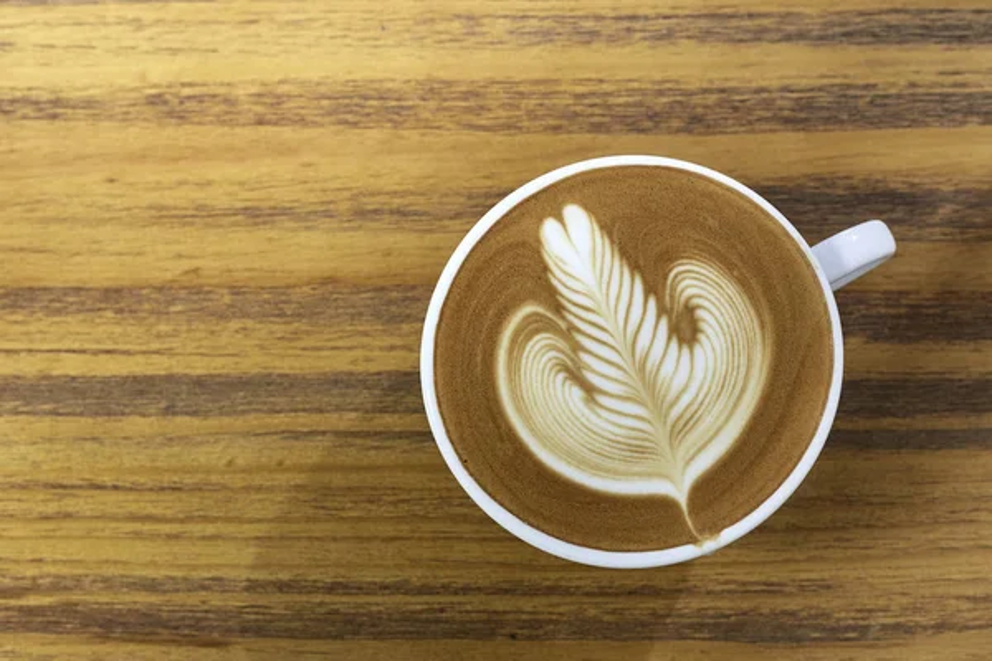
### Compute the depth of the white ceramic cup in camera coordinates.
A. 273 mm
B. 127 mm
A

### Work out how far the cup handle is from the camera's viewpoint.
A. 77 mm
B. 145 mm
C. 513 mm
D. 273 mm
D

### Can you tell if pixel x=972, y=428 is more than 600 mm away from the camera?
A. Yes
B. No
B

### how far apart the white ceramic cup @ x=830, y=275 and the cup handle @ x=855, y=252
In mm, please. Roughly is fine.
8 mm

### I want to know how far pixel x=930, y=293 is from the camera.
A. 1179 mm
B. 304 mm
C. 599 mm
B

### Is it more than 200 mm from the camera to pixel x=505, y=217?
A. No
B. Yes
B

